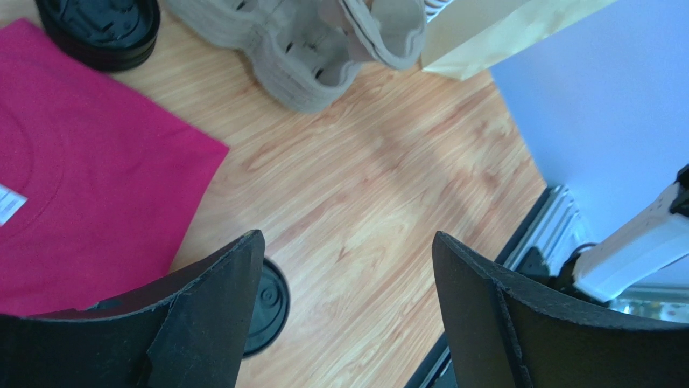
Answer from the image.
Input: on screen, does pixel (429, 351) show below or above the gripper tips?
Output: Below.
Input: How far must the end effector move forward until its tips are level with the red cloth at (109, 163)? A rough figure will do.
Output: ~6 inches.
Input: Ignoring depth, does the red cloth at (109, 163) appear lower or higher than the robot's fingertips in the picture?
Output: Higher.
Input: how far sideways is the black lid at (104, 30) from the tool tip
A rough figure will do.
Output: Left 9 inches.
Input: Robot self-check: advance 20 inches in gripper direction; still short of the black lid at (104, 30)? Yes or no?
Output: No.
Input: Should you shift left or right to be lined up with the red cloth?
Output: Left.
